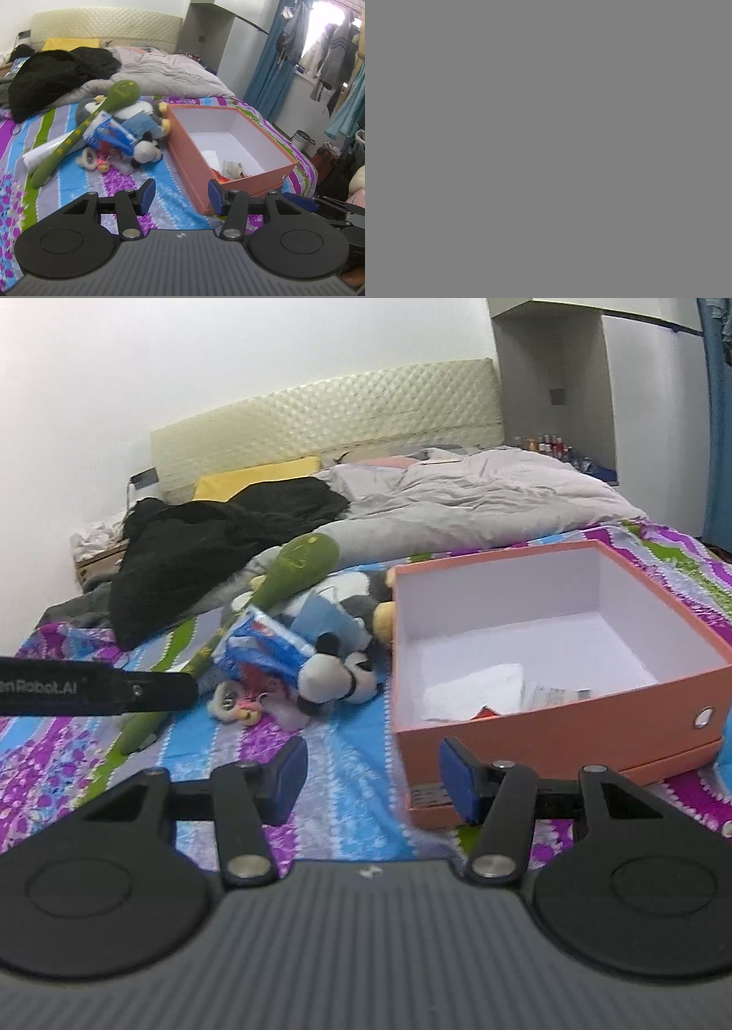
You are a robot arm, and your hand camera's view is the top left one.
Depth order question: does the small black-white plush @ (146, 152) come after the bin @ (303, 138) going away from the camera? Yes or no?
no

Depth order question: does the spot at pixel (202, 5) come after the yellow pillow @ (68, 43) going away from the camera? Yes or no?
yes

Depth order question: does the long green plush bat @ (91, 122) come after the spot at pixel (311, 52) going away from the camera? Yes or no?
no

Depth order question: does the blue packet @ (109, 134) come after the spot at pixel (289, 115) going away from the camera? Yes or no?
no

Depth order question: does the orange box @ (194, 148) come after the spot at pixel (77, 271) going away from the camera? Yes or no?
yes

Depth order question: does the spot at pixel (107, 149) come after the spot at pixel (187, 26) going away from the camera? Yes or no?
no

